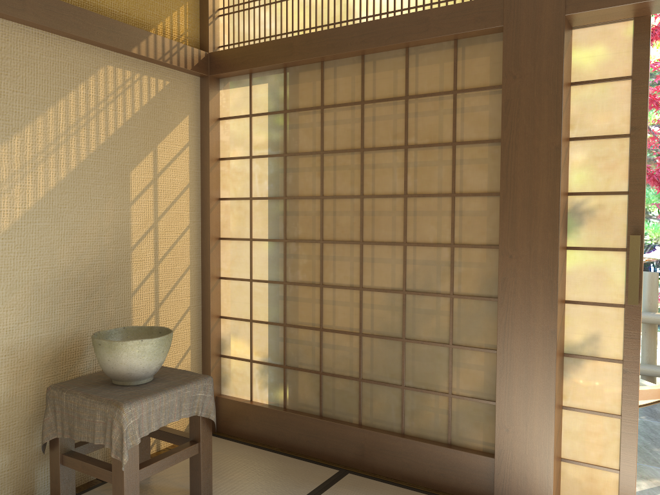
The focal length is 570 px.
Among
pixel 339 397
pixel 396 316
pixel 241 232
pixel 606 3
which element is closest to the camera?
pixel 606 3

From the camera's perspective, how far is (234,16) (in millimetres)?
3486

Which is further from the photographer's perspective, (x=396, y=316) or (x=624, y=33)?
(x=396, y=316)

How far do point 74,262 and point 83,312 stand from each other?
0.26 metres

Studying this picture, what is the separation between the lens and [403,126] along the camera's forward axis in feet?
9.63

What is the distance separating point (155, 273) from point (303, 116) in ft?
4.06

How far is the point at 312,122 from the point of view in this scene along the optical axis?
3.23 metres

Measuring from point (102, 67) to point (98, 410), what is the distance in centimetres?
171

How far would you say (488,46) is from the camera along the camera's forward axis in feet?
8.83

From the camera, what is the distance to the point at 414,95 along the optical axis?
2.89m

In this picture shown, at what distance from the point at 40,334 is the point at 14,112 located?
1.03 metres

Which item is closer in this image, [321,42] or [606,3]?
[606,3]

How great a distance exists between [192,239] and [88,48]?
1207 mm

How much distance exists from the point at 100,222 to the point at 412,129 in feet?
5.50

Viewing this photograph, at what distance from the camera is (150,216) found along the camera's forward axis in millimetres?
3238

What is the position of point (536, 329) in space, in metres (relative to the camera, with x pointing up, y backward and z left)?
(-0.36, -2.54, -0.92)

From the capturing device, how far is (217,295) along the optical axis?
362cm

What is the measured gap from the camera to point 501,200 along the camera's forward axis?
8.53ft

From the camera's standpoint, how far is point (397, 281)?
299 centimetres

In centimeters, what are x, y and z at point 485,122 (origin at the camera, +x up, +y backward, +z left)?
(59, -272, -74)

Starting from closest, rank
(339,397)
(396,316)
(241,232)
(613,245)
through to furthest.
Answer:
1. (613,245)
2. (396,316)
3. (339,397)
4. (241,232)

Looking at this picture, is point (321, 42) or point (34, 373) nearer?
point (34, 373)

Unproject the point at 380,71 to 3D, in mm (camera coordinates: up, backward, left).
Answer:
(919, -2992, -265)
